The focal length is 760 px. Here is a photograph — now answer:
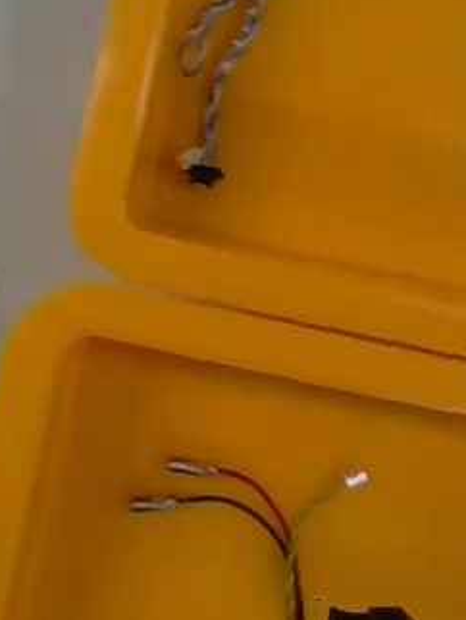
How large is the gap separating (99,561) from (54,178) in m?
0.141

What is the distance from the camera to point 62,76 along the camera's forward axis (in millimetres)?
266

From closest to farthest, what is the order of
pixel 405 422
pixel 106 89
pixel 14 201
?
pixel 106 89, pixel 14 201, pixel 405 422

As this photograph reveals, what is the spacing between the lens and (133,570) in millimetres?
284

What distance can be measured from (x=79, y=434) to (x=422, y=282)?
135 mm

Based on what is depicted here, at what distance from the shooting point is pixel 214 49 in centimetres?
26.7

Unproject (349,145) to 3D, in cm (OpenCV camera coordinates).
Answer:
(4.2, -6.0, 27.7)

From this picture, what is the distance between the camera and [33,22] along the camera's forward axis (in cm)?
26.3

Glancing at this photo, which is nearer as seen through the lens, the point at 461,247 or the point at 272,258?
the point at 272,258

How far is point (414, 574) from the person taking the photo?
294mm

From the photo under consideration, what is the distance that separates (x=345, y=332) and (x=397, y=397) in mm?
24

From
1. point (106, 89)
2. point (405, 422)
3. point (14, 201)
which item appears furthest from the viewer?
point (405, 422)

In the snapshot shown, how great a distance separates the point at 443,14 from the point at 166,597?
0.773 ft

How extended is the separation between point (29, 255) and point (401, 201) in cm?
13.6

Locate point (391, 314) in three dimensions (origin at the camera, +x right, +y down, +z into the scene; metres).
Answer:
(0.044, 0.001, 0.219)

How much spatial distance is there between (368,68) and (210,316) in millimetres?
121

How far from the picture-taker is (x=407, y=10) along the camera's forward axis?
0.274 metres

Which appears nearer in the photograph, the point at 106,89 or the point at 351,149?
the point at 106,89

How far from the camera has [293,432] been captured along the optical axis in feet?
0.933

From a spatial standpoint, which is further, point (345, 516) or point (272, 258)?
point (345, 516)

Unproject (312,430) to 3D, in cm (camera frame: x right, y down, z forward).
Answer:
(2.9, 4.4, 28.5)

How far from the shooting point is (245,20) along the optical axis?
267 millimetres

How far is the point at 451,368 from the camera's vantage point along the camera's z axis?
222mm
